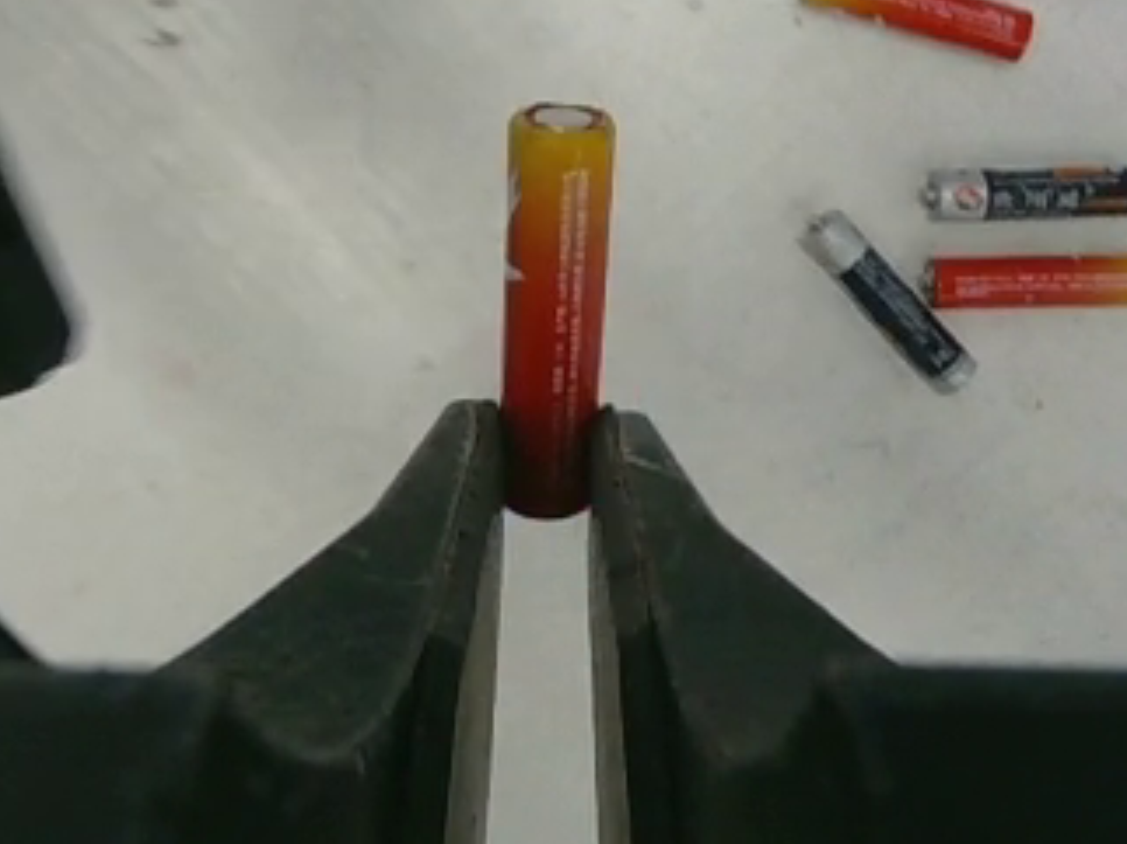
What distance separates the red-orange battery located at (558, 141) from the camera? About 129 mm.
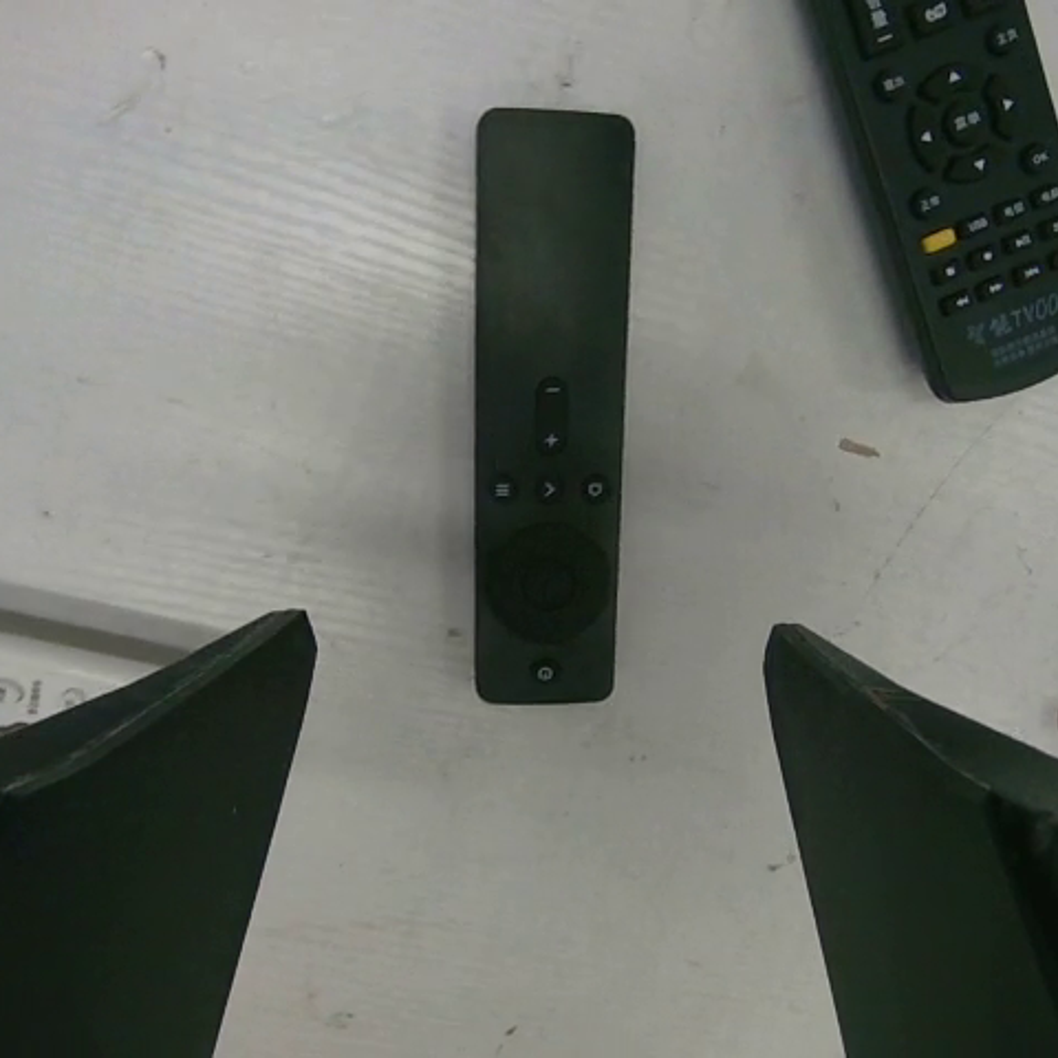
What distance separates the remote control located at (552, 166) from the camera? About 205 mm.
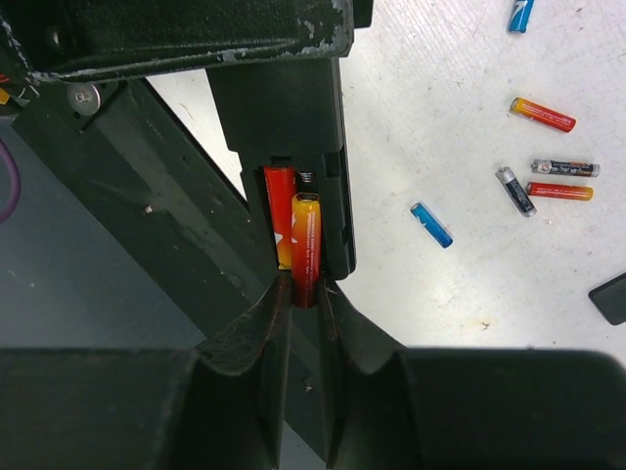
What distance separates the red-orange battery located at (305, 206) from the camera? About 128 mm.
